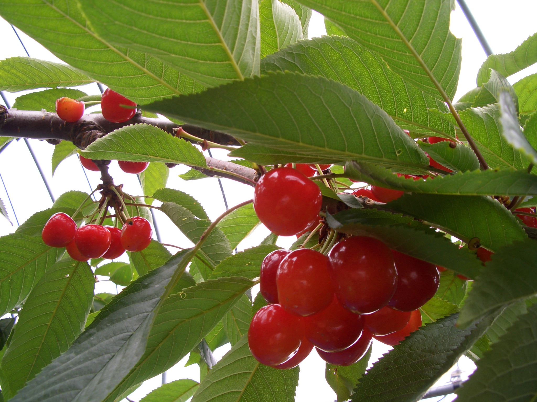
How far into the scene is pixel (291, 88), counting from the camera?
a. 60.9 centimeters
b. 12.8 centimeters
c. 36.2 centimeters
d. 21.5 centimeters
b
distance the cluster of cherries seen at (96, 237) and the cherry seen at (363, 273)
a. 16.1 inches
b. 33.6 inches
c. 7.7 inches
c
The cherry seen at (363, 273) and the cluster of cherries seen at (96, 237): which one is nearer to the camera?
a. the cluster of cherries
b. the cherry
b
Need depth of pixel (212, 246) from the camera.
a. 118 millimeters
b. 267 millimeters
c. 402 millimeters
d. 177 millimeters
b
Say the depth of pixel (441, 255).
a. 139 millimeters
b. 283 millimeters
a
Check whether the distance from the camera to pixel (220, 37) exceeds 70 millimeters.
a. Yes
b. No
a
